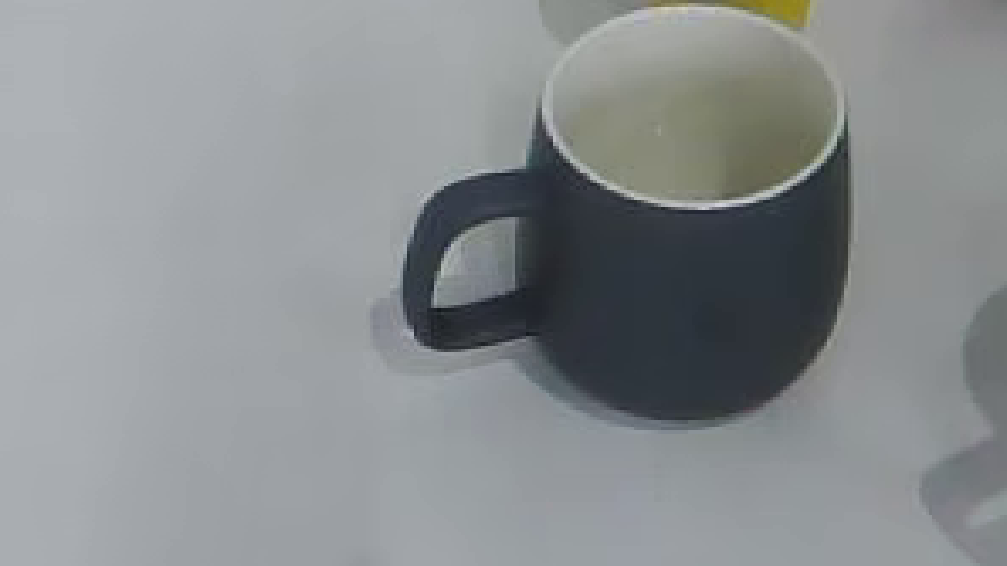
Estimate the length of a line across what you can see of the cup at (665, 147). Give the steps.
True size ~ 10.8 cm
Edges: (586, 391), (711, 8)
Size in the image = sqrt((711 - 586)**2 + (391 - 8)**2) = 403 px
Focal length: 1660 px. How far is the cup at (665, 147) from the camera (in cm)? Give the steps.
Depth = focal length * true size / size in the image = 1660 * 10.8 / 403 = 44.5 cm
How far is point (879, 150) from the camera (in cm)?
52.5
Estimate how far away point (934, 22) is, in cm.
56.9
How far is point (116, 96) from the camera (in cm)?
55.1
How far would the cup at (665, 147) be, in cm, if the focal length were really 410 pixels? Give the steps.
Depth = focal length * true size / size in the image = 410 * 10.8 / 403 = 11.0 cm
